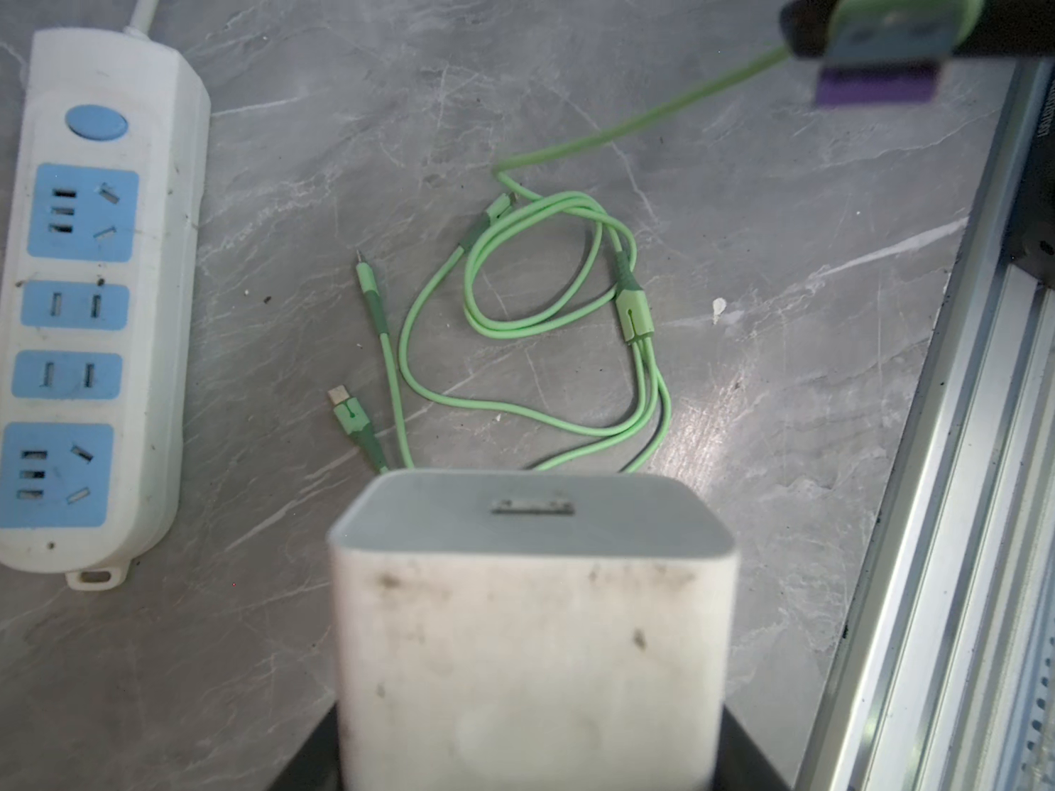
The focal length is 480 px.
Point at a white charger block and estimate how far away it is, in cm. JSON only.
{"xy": [537, 596], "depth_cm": 5.8}
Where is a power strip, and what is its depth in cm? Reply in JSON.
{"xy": [82, 442], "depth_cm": 16.8}
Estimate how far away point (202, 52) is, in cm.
21.8
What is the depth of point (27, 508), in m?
0.163
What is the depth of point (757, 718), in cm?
7.9
